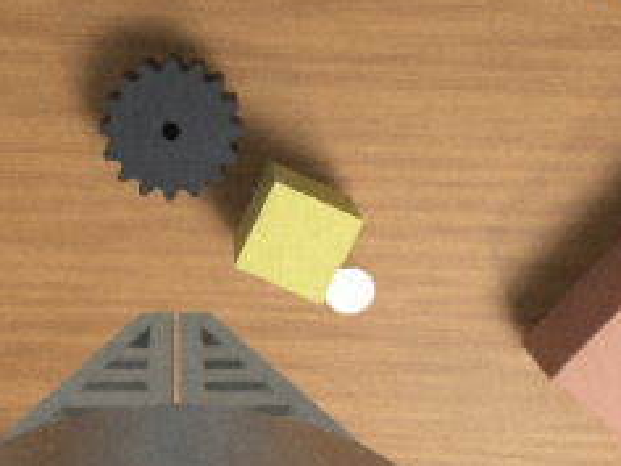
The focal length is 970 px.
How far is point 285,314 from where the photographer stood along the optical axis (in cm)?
39.5

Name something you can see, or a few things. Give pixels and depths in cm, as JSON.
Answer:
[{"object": "gear", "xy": [172, 148], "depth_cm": 34.9}, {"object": "coin", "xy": [351, 290], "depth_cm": 39.2}, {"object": "block", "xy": [296, 233], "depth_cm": 34.9}]

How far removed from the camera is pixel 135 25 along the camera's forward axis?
356 mm

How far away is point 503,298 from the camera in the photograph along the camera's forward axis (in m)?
0.40

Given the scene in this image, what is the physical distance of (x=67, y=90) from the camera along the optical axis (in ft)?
1.18
